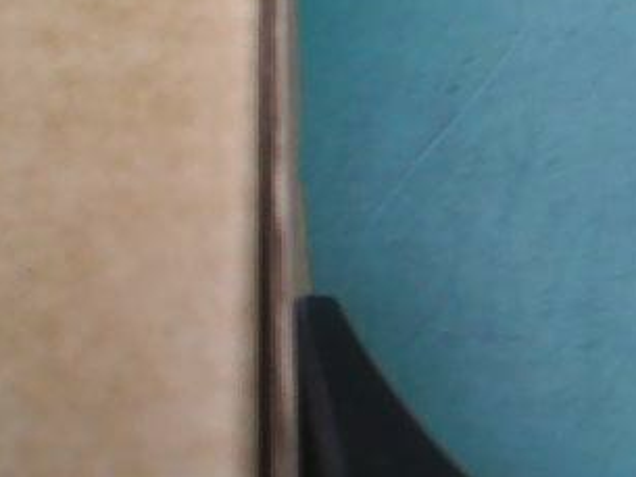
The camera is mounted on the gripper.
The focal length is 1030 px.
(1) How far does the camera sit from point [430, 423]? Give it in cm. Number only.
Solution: 25.6
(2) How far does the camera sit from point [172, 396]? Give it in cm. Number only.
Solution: 7.8
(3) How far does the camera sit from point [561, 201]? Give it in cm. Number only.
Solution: 26.3
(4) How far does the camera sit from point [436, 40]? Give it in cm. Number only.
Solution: 27.8
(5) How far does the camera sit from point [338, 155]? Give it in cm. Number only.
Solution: 27.4
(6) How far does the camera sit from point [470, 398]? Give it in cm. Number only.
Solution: 25.6
